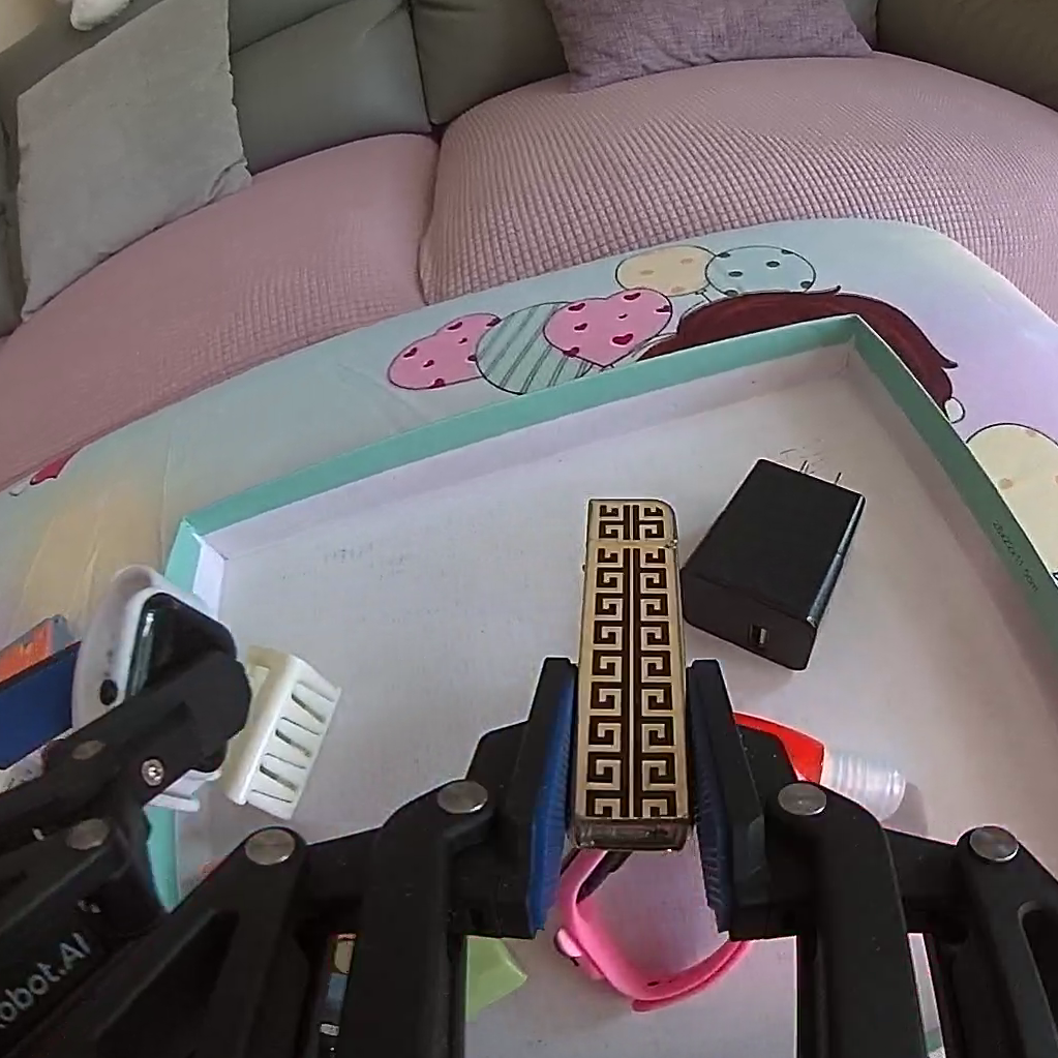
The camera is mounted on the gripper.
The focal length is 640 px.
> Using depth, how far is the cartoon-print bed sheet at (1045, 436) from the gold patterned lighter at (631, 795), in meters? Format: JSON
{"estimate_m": 0.222}
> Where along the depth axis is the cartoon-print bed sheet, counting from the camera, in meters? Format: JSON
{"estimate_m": 0.216}
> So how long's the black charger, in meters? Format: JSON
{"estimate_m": 0.056}
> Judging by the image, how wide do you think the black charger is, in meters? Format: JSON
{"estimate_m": 0.039}
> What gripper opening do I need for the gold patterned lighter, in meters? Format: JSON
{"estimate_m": 0.019}
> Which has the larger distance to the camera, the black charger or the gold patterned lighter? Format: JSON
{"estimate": "black charger"}
